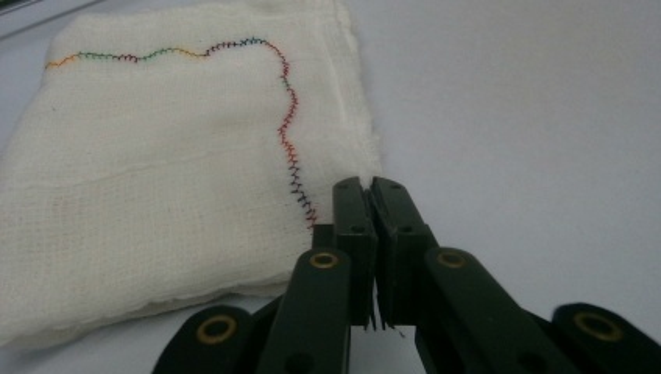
Could you work out the distance between point (410,162) and point (579,167) (centimetres)? Reply in plain English.
=> Around 7.3 centimeters.
distance from camera to point (10,111) (centimetres)? Reply in plain English.
=> That's 15.0 centimeters.
How far from the camera would you say point (465,36) is (centimetres)? Reply in plain English.
=> Point (465,36) sits about 18.0 centimeters away.
How far does the camera sit from point (501,158) (centimetres)? Reply in plain English.
=> 14.5 centimeters from the camera.
Estimate the true distance between point (10,111) and point (501,158). In centimetres, please. Reply in plain English.
=> They're about 21.8 centimeters apart.
Point (643,318) or point (139,58), farther from camera? Reply in plain English.
=> It would be point (139,58).
